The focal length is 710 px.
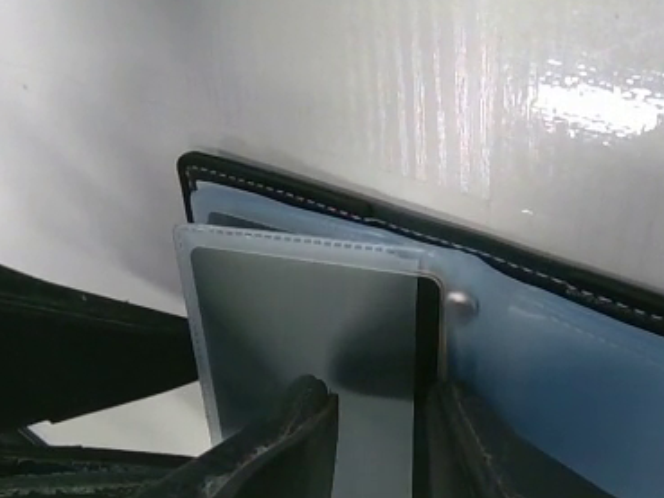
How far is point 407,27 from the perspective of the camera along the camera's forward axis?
0.125m

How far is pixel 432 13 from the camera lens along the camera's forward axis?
12.1cm

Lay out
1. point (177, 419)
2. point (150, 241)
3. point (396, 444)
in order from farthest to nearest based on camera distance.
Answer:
1. point (177, 419)
2. point (150, 241)
3. point (396, 444)

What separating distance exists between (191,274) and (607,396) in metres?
0.093

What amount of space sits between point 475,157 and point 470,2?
26 millimetres

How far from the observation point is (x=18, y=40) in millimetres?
224

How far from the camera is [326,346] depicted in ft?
0.513

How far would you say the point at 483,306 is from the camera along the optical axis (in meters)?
0.134

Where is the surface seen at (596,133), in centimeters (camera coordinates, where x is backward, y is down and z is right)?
(-10.8, -1.8, 4.1)

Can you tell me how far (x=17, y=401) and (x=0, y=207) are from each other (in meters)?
0.128

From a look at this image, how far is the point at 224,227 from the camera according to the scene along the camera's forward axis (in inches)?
6.22

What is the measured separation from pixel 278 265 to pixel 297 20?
4.9 centimetres

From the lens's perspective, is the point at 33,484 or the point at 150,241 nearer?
the point at 33,484

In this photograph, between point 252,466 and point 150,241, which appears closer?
point 252,466

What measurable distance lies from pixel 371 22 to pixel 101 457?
0.341ft

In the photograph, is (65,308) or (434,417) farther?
(65,308)

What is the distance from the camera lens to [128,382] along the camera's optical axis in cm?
18.5

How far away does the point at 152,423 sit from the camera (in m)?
0.277

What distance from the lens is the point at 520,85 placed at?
11.4 centimetres

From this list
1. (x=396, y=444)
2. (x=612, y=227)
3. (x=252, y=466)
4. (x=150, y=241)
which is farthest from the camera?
(x=150, y=241)

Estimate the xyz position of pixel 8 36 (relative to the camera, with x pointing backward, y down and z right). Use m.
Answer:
(-0.227, -0.064, -0.097)

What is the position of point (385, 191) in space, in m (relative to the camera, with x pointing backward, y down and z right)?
(-0.144, -0.011, 0.011)

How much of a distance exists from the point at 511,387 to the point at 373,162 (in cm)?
5.3
